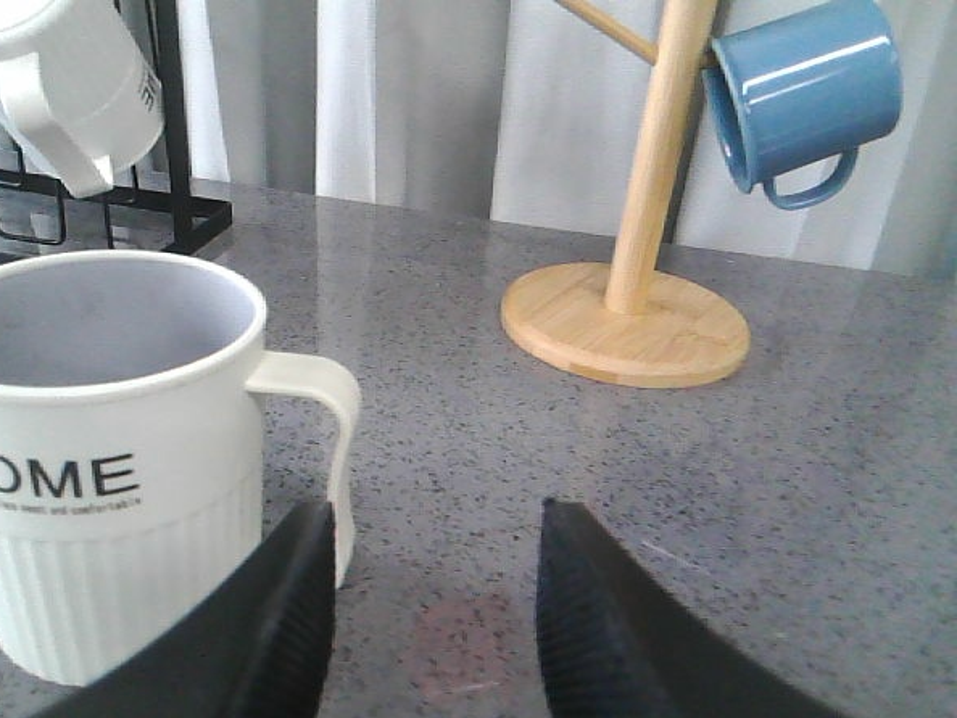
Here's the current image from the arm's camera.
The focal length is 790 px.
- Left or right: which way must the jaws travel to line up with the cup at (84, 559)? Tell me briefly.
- Left.
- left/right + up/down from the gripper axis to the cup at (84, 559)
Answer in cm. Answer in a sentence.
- Move the gripper 8.7 cm to the left and 4.0 cm down.
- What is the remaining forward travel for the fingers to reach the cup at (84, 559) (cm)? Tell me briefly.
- Roughly 6.7 cm ahead of the tips.
